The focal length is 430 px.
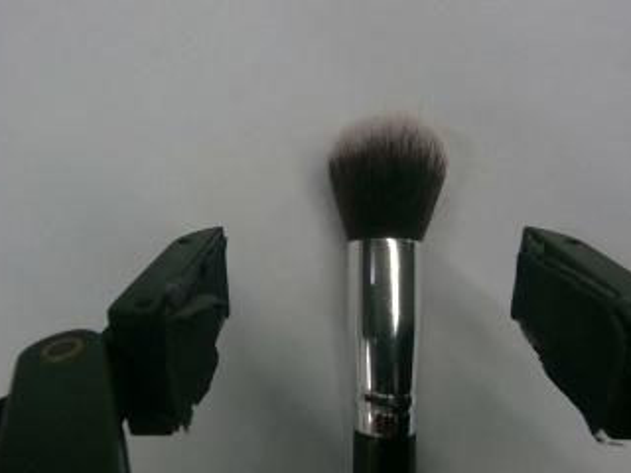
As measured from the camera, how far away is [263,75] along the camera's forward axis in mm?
147

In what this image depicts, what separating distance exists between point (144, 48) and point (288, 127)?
0.198 ft

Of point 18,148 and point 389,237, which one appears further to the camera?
point 18,148

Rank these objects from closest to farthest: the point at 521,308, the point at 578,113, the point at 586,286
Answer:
the point at 586,286 → the point at 521,308 → the point at 578,113

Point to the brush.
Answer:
(383, 296)

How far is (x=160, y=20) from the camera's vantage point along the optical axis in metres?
0.154

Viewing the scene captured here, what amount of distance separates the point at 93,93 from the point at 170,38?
3.3 centimetres

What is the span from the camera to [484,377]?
126mm

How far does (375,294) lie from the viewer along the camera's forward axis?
96mm

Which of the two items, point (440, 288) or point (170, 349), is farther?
point (440, 288)

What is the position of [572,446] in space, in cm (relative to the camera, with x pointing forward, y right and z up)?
(12.1, 7.5, -6.1)

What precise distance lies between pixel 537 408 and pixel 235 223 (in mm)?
107

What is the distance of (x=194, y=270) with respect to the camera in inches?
3.22

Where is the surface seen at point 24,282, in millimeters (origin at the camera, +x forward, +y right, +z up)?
(141, -94, -15)

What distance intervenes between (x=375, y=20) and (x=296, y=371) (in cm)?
12.0

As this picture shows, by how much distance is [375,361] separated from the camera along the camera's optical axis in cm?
9.5

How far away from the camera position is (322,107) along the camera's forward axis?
0.472 ft

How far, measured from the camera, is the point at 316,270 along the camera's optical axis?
13.5cm
